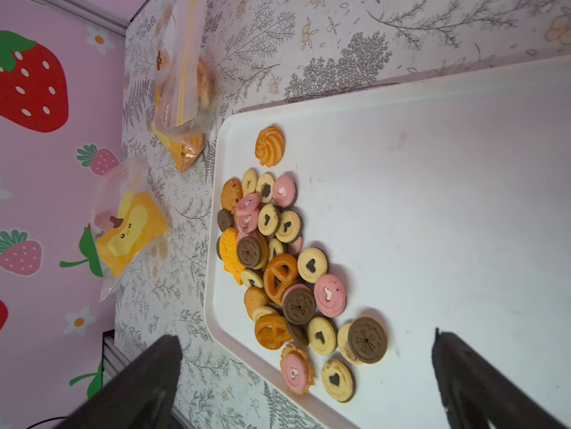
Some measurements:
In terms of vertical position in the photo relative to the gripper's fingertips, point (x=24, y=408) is further down.
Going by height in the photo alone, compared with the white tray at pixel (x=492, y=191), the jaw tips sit lower.
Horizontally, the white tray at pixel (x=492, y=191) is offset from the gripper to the right.
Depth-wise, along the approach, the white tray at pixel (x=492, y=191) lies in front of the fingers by 94 millimetres.
